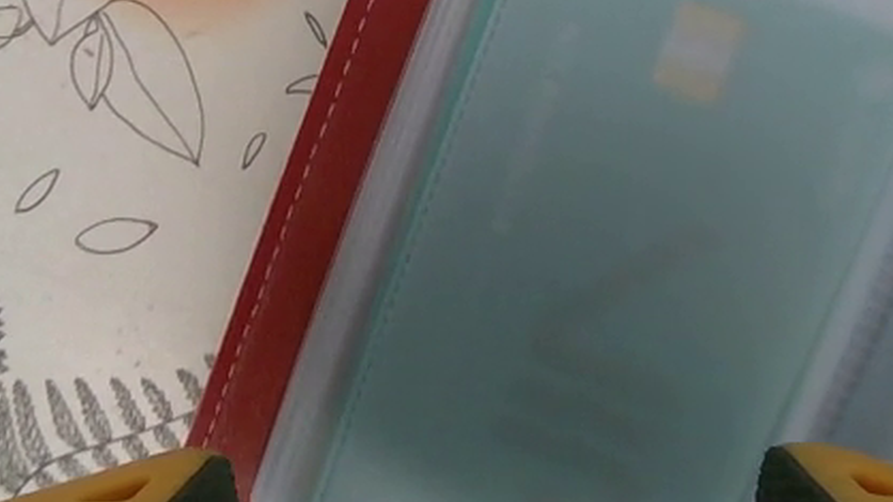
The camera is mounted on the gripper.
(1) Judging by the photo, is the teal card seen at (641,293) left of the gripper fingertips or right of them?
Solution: Right
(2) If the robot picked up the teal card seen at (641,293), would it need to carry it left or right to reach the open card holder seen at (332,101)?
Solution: Left
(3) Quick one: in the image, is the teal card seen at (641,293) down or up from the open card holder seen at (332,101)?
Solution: Down
